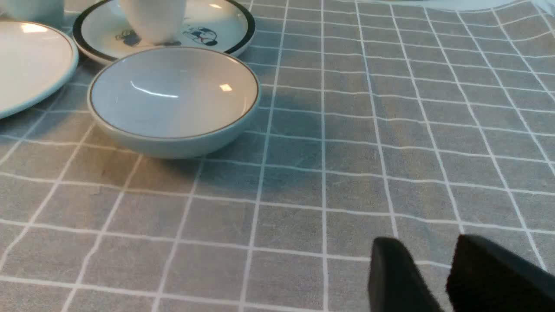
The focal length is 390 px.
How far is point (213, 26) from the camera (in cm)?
45.6
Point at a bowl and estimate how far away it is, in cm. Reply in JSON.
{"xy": [173, 99], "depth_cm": 35.1}
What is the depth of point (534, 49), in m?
0.48
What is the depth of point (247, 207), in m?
0.28
